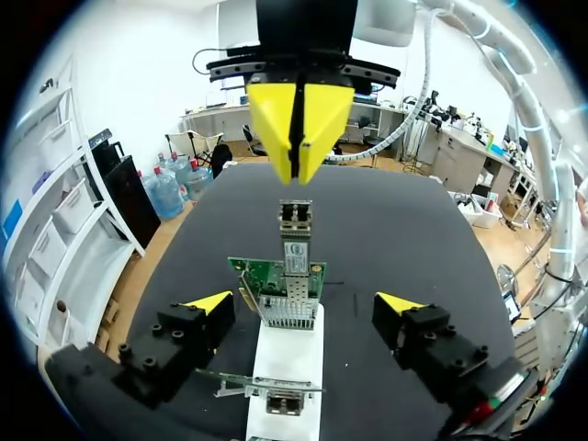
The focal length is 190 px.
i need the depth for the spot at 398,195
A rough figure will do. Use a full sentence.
The spot at 398,195 is at a depth of 44 cm.
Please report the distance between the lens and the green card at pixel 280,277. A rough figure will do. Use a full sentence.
The range from the camera to the green card at pixel 280,277 is 13 cm.
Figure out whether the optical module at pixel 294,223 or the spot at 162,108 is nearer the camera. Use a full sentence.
Between the spot at 162,108 and the optical module at pixel 294,223, the one more in the foreground is the optical module at pixel 294,223.
